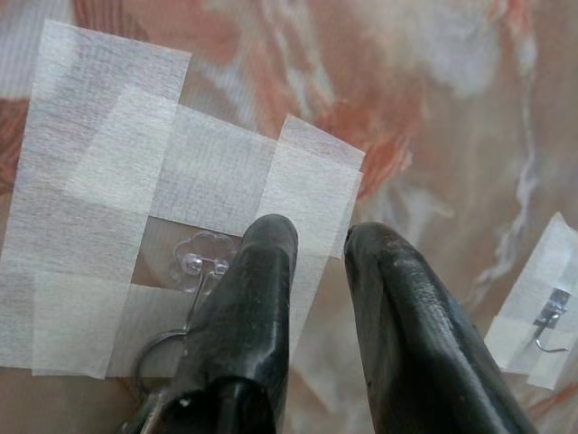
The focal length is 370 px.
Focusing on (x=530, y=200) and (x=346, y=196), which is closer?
(x=346, y=196)

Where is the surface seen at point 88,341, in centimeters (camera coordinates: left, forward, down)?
(6.2, 11.4, 4.1)

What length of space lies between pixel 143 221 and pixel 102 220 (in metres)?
0.01

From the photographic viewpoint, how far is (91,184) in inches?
3.98

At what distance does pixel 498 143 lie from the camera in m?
0.16

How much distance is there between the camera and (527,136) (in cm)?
16.2

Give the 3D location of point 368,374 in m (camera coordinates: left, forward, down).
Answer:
(-0.018, 0.079, 0.036)

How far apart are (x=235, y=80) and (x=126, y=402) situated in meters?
0.11

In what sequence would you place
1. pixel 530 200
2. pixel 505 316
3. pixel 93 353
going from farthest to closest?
pixel 505 316
pixel 530 200
pixel 93 353

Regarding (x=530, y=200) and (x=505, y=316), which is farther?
(x=505, y=316)

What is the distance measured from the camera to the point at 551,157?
0.565 ft

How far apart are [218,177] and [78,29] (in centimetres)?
5.2

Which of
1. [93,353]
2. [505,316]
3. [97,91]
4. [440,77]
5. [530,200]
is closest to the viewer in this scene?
[97,91]

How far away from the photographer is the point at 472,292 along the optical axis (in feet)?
0.59

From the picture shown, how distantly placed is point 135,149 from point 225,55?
0.04 m

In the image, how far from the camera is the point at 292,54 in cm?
11.3

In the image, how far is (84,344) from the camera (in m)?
0.11

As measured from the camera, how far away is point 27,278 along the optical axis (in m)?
0.10

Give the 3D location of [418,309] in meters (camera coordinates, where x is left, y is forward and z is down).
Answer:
(-0.022, 0.060, 0.016)

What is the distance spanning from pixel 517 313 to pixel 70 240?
0.720 feet

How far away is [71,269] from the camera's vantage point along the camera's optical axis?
10.6 cm

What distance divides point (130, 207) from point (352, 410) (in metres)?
0.14

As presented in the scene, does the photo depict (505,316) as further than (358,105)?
Yes
